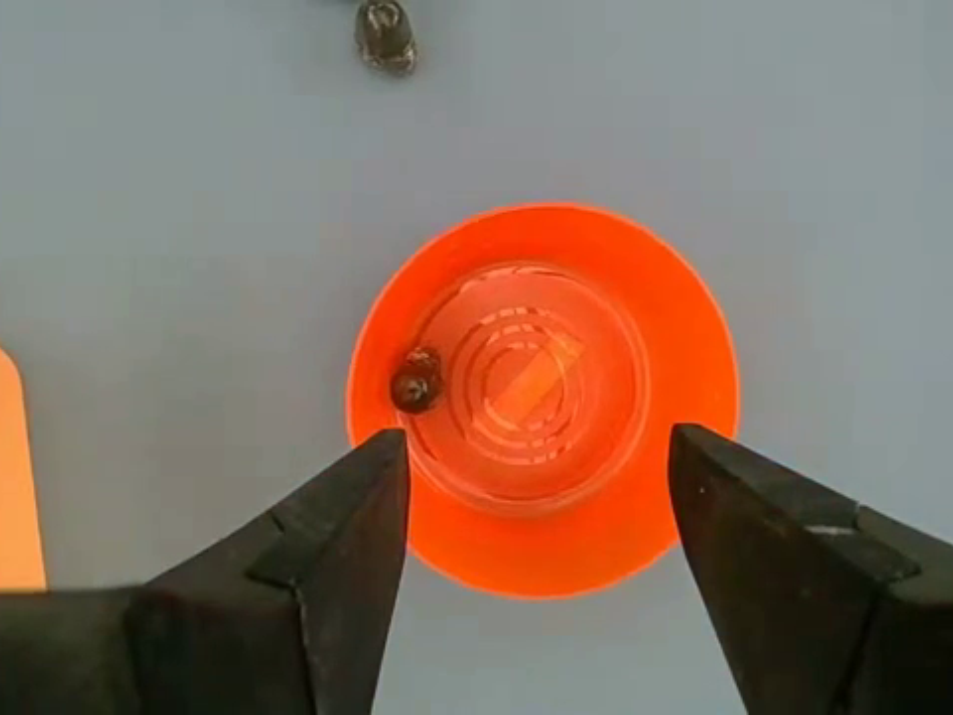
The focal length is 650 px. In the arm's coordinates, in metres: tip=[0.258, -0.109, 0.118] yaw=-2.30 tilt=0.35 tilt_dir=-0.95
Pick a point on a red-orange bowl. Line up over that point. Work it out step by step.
Red-orange bowl: at (537, 398)
Spot straight below the gripper: (479, 402)
Error right in the picture ≈ 0.021 m
Error up in the picture ≈ 0.001 m
Picture right, in the arm's axes = (cos(yaw), sin(yaw)) = (cos(-2.30), sin(-2.30)) = (-0.666, -0.746)
Picture up, in the arm's axes = (-sin(yaw), cos(yaw)) = (0.746, -0.666)
Move = error right × picture right + error up × picture up = 0.021 × (-0.666, -0.746) + 0.001 × (0.746, -0.666) = (-0.013, -0.016) m
New position = tip + move = (0.258, -0.109) + (-0.013, -0.016) = (0.245, -0.125) m
Distance to move = √((-0.013)² + (-0.016)²) = 0.021 m
Already lined up (within 0.02 m)? 0.021 ≥ 0.02, so no
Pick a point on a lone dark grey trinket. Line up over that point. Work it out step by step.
Lone dark grey trinket: at (384, 32)
Spot straight below the gripper: (479, 402)
Error right in the picture ≈ -0.033 m
Error up in the picture ≈ 0.119 m
Picture right, in the arm's axes = (cos(yaw), sin(yaw)) = (cos(-2.30), sin(-2.30)) = (-0.666, -0.746)
Picture up, in the arm's axes = (-sin(yaw), cos(yaw)) = (0.746, -0.666)
Move = error right × picture right + error up × picture up = -0.033 × (-0.666, -0.746) + 0.119 × (0.746, -0.666) = (0.111, -0.055) m
New position = tip + move = (0.258, -0.109) + (0.111, -0.055) = (0.369, -0.164) m
Distance to move = √(0.111² + (-0.055)²) = 0.124 m
Already lined up (within 0.02 m)? 0.124 ≥ 0.02, so no
